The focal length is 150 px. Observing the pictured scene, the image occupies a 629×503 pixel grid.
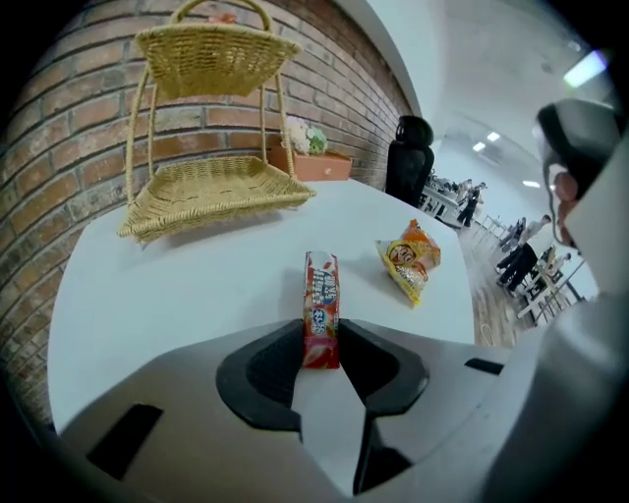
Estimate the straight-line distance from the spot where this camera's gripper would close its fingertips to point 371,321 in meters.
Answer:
0.045

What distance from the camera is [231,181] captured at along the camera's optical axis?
262 millimetres

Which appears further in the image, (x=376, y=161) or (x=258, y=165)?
(x=376, y=161)

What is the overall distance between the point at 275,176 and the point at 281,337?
0.252 m

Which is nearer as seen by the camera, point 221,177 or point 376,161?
point 221,177

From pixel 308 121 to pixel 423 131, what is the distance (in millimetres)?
643

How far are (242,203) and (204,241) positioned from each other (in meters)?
0.079

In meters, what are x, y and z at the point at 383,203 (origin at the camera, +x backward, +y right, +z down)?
(-0.390, 0.188, -0.129)

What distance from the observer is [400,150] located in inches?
29.18

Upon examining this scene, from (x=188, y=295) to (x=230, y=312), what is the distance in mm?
46

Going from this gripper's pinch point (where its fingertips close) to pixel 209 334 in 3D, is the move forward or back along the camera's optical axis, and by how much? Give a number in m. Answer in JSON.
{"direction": "back", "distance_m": 0.021}

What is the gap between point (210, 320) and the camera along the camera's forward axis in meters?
0.097

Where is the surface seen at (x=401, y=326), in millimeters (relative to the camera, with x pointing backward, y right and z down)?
(-122, 81, 75)

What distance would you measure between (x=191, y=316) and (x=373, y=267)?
19.8 cm

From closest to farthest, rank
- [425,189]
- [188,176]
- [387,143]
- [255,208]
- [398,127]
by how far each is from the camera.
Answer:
[255,208]
[188,176]
[398,127]
[387,143]
[425,189]

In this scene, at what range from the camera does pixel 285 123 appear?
16.8 centimetres

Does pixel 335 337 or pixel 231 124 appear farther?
pixel 231 124

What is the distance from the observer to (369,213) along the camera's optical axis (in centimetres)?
31.1

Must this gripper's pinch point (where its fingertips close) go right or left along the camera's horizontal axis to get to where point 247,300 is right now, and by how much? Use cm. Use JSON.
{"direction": "left", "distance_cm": 6.9}

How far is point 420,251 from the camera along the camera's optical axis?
0.463 ft

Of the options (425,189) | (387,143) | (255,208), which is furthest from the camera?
(425,189)

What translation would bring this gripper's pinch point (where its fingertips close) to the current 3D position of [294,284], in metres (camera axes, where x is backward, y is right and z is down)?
(-0.032, -0.030, -0.019)

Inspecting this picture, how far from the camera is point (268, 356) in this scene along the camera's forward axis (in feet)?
0.206

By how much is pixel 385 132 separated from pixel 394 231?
1.138 metres

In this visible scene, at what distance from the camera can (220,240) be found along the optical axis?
0.166 meters

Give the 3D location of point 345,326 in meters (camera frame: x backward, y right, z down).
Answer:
(-0.091, 0.019, 0.051)

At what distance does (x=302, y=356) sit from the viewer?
9.3 cm
